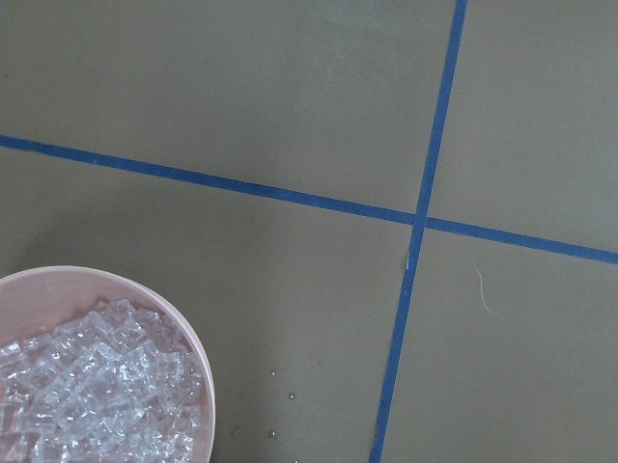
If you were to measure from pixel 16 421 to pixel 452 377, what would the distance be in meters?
0.353

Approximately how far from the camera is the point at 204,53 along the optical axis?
0.393 meters

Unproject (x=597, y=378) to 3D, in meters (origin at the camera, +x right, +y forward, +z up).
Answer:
(0.256, 0.396, -0.133)

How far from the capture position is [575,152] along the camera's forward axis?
15.68 inches

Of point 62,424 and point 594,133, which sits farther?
point 594,133

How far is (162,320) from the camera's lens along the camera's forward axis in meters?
0.354

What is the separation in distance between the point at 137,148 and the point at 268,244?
0.468ft

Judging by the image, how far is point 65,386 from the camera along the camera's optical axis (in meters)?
0.337

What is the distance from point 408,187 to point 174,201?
0.678 ft

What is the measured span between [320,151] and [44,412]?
0.984 ft

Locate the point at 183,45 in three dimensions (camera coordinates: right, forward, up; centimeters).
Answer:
(-11.1, 39.3, 16.3)

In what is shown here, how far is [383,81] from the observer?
1.299 feet

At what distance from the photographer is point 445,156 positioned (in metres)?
0.396

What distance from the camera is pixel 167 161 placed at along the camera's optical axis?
391mm

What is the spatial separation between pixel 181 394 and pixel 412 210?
24.4cm

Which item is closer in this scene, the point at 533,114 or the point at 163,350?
the point at 163,350

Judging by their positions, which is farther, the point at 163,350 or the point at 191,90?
the point at 191,90

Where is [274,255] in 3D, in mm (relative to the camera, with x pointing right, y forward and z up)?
(-31, 392, -22)

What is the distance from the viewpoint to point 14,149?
38.9 centimetres

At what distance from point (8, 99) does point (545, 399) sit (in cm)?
54.3

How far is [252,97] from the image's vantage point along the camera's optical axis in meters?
0.394
